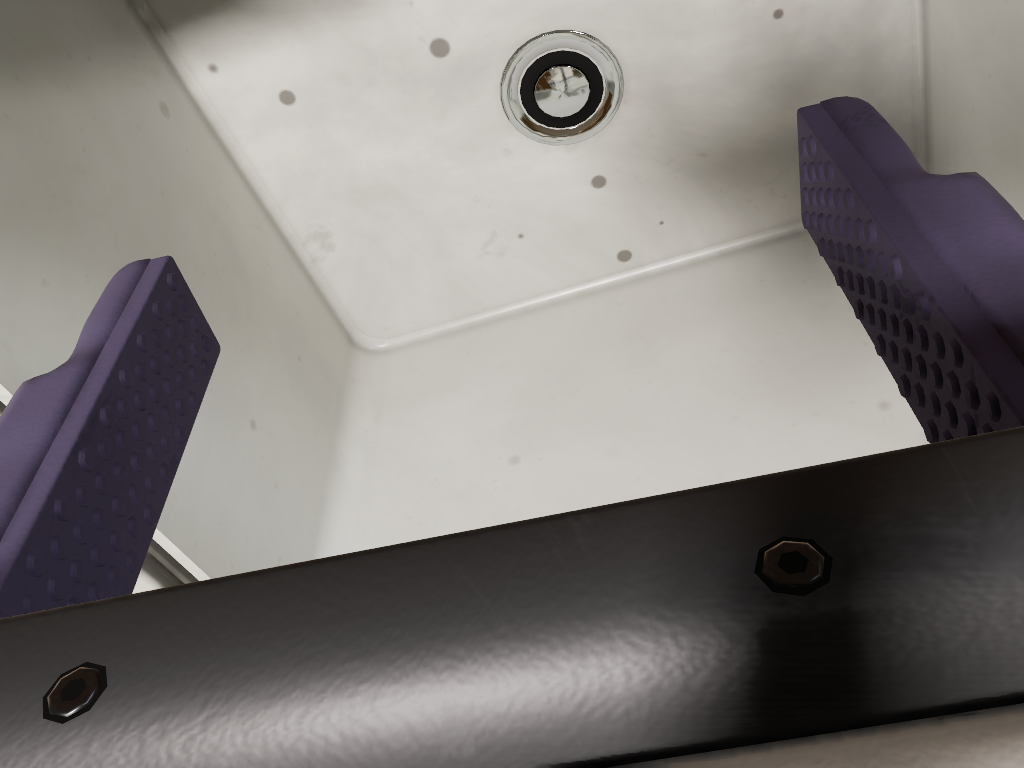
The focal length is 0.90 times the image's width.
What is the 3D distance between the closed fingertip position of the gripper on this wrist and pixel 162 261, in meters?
0.052

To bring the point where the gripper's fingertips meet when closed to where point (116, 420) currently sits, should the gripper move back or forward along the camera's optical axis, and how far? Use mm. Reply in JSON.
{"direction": "back", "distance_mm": 28}

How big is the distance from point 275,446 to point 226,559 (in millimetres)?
110

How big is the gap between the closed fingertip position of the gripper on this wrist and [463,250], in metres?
0.638

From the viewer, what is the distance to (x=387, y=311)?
2.716 ft

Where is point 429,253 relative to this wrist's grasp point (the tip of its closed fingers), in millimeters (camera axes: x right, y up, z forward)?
(-66, 87, 632)

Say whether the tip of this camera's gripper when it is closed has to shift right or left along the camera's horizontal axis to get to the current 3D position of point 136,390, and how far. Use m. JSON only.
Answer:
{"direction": "left", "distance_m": 0.049}

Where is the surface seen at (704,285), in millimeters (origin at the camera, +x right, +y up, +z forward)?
(161, 82, 771)

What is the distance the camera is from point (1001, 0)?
521 mm

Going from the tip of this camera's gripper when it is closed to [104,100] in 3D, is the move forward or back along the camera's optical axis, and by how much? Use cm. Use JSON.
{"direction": "forward", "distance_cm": 42.2}

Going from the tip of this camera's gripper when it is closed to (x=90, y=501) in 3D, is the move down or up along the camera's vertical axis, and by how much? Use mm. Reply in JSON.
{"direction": "down", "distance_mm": 38}

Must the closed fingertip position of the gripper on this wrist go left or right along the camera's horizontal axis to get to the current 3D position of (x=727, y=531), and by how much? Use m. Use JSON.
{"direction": "right", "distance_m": 0.019}

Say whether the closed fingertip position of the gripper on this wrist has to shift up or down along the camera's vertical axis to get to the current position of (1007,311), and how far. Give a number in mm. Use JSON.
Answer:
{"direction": "down", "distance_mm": 17}

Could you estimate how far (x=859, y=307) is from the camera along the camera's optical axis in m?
0.124

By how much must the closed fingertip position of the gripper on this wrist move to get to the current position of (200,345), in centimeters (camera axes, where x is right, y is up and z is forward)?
(-4.7, -1.8, 0.2)

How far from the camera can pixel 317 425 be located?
0.748m

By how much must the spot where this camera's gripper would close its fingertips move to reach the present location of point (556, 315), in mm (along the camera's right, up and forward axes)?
(43, 36, 658)

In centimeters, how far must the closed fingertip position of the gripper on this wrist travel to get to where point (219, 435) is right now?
50.4

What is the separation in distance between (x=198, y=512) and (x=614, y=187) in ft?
1.317

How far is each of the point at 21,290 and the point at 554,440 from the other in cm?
38.9
